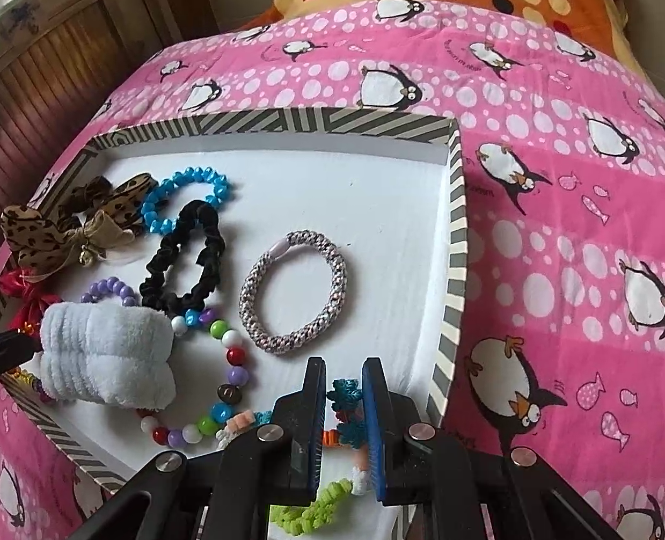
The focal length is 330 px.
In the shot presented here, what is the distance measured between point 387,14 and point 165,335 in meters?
0.353

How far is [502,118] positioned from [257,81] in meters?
0.222

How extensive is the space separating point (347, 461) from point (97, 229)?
0.218 m

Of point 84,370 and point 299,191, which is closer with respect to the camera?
point 84,370

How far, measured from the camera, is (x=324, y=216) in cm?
18.6

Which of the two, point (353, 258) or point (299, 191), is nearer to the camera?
point (353, 258)

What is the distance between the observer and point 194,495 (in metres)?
0.060

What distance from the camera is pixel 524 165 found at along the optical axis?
0.622ft

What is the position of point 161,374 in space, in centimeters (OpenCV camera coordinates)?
(-7.2, 4.3, 12.1)

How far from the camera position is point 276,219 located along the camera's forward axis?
0.624ft

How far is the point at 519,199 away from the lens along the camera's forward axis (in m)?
0.177

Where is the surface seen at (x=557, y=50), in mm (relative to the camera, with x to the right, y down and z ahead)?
(225, -226, 221)

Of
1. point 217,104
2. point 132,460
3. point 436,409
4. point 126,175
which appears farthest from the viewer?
point 217,104

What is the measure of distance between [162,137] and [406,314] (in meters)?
0.236

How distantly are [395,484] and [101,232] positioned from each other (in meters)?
0.231

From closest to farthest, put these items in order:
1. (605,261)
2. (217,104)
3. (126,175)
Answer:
1. (605,261)
2. (126,175)
3. (217,104)

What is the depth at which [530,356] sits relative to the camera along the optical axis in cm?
13.2

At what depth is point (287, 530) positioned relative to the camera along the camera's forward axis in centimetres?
9.8

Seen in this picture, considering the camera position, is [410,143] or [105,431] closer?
[105,431]

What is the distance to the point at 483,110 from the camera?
0.708 feet

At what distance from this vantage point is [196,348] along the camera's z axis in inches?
6.09

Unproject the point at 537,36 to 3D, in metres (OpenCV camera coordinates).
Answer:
(0.208, -0.243, 0.227)

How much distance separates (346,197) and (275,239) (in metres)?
0.048
